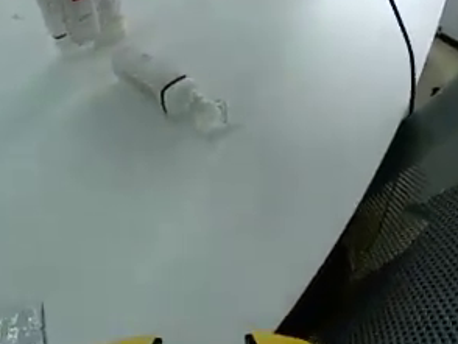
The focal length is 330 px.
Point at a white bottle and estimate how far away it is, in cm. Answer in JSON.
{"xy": [161, 81], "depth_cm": 24.8}
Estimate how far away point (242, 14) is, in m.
0.358
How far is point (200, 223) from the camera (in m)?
0.201
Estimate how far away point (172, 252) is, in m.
0.191
